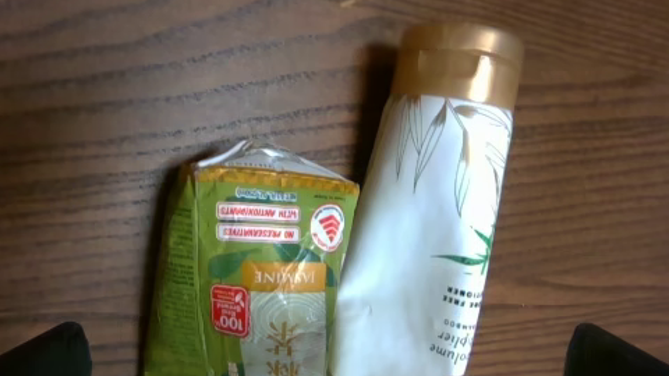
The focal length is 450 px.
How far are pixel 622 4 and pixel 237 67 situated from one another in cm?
24.0

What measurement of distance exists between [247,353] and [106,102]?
96 millimetres

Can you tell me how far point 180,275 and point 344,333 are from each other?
0.065 m

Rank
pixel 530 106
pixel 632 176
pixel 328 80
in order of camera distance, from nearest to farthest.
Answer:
pixel 328 80 → pixel 530 106 → pixel 632 176

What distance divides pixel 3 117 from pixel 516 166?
0.223 m

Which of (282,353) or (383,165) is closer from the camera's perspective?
(282,353)

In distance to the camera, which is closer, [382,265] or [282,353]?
[282,353]

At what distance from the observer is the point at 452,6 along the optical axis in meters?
0.216

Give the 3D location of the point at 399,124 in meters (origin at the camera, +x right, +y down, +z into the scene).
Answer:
(0.024, -0.024, 0.170)

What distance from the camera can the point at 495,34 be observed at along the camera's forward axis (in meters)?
0.163

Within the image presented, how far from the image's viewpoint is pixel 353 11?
0.630ft

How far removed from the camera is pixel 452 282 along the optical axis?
0.163m

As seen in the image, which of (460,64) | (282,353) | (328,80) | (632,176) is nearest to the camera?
(282,353)

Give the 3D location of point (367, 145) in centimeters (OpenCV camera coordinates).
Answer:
(1.4, -1.8, 19.8)

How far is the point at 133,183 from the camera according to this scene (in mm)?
156

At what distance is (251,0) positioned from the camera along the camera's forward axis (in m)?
0.172

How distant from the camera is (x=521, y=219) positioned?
0.794 feet

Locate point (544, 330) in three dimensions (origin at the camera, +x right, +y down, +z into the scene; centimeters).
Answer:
(11.6, 7.9, 25.3)

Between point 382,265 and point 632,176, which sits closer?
point 382,265

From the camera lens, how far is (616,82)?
273mm

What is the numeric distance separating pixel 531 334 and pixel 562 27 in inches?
6.66

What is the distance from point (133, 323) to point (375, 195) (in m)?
0.099

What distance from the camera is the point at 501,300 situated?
0.238 m
